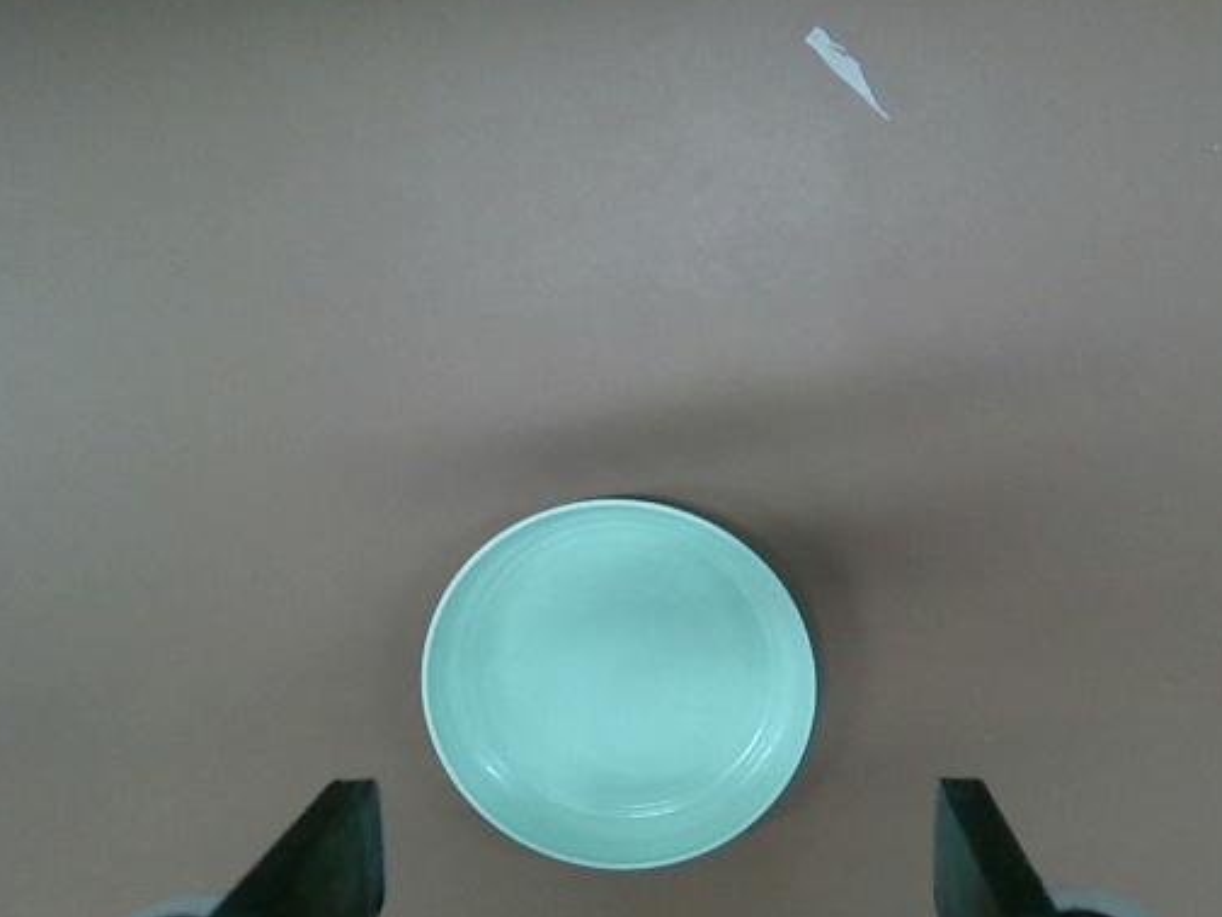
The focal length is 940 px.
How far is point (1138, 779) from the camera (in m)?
0.50
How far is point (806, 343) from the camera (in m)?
0.47
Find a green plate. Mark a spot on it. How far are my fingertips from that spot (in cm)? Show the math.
Where the fingertips would meet: pixel (661, 800), depth ≈ 16.4 cm
Green plate: pixel (619, 663), depth ≈ 49.0 cm
Ahead = object depth - fingertip depth = 49.0 - 16.4 = 32.6 cm
Right of the fingertips ≈ -4.2 cm
Down from the fingertips ≈ 5.2 cm
Total distance = sqrt(ahead^2 + right^2 + down^2) = sqrt(32.6^2 + (-4.2)^2 + 5.2^2) = 33.3 cm
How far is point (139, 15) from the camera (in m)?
0.44
